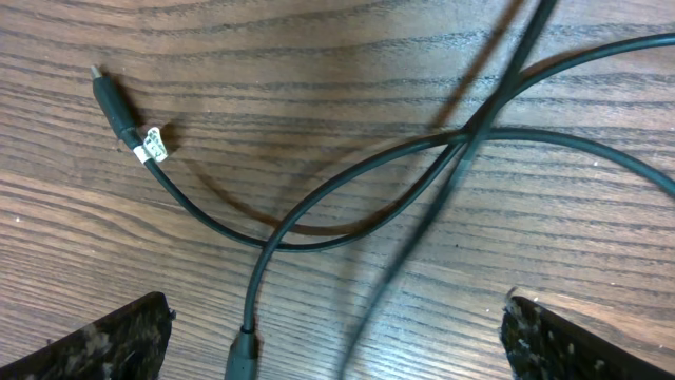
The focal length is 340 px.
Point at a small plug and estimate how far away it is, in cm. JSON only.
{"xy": [243, 358], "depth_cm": 15.7}
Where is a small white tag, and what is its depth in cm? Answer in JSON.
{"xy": [155, 149], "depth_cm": 12.7}
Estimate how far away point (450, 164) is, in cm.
12.8
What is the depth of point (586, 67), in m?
0.114
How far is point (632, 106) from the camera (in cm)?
11.5
